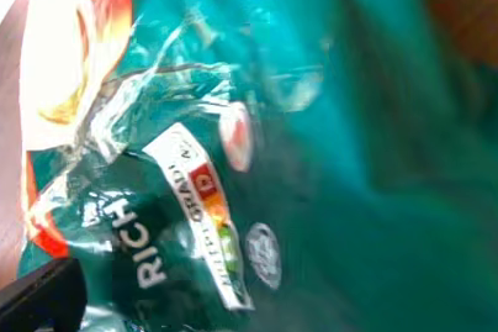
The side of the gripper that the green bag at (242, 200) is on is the left.
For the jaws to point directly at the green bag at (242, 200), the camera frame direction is up.
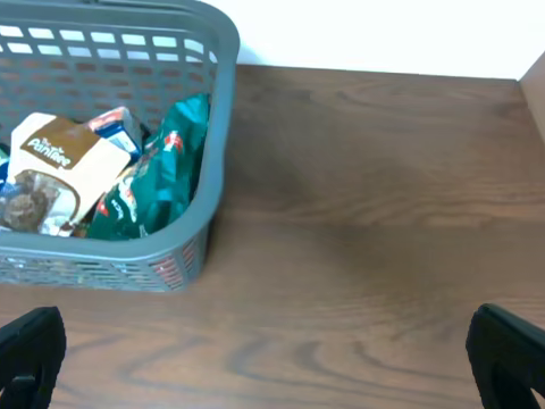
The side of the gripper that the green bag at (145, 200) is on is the left.
